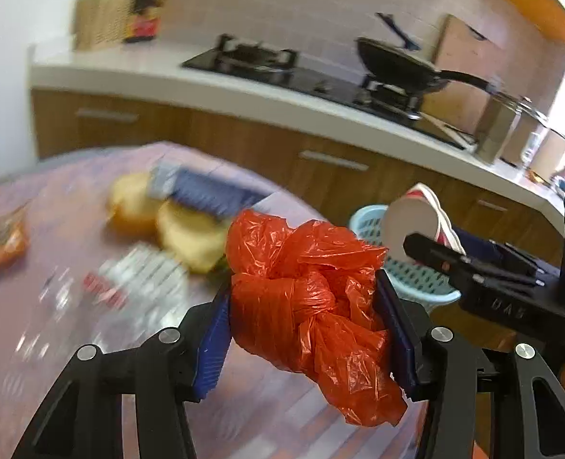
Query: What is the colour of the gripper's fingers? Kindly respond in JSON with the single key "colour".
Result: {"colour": "black"}
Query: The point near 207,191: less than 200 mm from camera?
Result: Nope.
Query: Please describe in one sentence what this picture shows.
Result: A black gripper holds a crumpled, shiny plastic item above a surface scattered with assorted objects, with a kitchen counter, a hob and a pan in the background.
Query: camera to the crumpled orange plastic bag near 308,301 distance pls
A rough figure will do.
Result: 102 mm.
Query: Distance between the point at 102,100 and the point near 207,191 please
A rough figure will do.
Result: 379 mm.
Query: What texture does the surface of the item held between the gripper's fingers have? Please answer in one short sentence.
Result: Its surface is crinkled and glossy.
